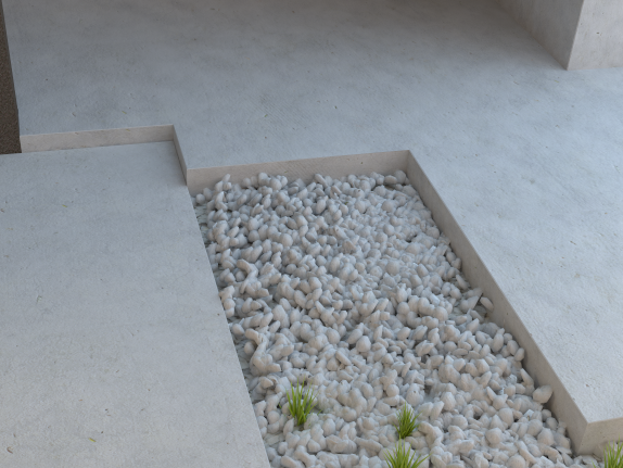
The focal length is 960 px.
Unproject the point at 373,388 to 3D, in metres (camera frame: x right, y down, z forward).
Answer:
(0.15, 0.37, 2.26)

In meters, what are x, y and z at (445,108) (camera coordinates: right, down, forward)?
(0.46, -0.43, 3.27)

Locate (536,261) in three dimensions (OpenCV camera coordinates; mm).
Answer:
(612, 74, 2592)

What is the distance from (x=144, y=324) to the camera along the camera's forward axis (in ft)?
7.81

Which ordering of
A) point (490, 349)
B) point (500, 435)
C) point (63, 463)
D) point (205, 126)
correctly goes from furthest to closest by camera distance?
point (205, 126), point (490, 349), point (500, 435), point (63, 463)

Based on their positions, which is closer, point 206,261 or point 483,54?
point 206,261

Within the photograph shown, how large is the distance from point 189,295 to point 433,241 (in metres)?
0.75

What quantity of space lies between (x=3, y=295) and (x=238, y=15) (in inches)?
69.3

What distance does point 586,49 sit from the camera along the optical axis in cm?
354

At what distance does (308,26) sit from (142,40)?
645mm

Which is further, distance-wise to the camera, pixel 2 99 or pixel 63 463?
pixel 2 99

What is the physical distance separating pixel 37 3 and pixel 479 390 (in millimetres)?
2449

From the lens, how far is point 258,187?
2.95 metres

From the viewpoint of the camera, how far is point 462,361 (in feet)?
7.60

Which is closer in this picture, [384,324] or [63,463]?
[63,463]

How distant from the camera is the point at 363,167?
9.94 feet

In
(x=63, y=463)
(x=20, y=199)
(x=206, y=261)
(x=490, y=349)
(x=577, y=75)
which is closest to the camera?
(x=63, y=463)

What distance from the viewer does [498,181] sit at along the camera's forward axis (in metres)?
2.91

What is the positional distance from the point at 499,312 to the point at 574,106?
1141 mm

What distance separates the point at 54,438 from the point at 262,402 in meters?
0.46

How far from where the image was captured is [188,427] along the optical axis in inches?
83.1

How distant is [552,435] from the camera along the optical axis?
2.16m

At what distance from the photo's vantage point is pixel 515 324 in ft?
7.93
